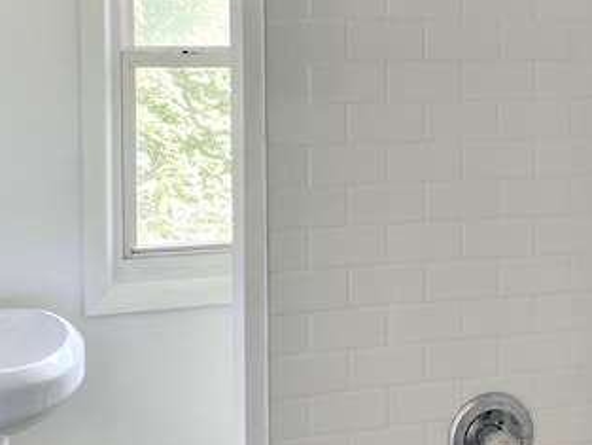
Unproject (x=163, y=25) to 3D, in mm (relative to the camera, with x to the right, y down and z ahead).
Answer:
(-379, -562, 2470)

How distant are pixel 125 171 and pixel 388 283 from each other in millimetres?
1168

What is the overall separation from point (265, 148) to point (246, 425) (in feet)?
1.58

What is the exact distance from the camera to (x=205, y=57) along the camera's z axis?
2.50 meters

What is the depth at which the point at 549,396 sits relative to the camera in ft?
5.48

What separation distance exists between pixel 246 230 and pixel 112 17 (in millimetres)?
1142

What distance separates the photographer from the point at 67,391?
6.74ft

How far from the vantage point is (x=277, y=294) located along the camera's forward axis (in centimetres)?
154

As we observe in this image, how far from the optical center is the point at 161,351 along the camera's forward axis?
254cm

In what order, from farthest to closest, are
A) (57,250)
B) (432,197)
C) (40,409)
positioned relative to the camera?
1. (57,250)
2. (40,409)
3. (432,197)

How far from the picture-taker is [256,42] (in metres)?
1.46

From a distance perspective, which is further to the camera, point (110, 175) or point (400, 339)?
point (110, 175)

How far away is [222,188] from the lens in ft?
8.51

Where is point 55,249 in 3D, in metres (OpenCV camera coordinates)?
(-0.65, 0.07, 2.42)

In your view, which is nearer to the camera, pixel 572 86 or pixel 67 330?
pixel 572 86

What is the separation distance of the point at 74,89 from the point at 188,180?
42 cm

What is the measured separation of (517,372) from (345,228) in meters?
0.44

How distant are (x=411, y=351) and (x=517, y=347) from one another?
0.21 meters

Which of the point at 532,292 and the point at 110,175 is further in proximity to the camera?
the point at 110,175

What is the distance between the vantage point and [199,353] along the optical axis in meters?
2.56

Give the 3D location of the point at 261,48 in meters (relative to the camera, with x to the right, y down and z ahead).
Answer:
(-0.06, -0.29, 1.46)

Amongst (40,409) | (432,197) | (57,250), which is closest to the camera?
(432,197)

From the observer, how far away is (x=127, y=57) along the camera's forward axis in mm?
2452
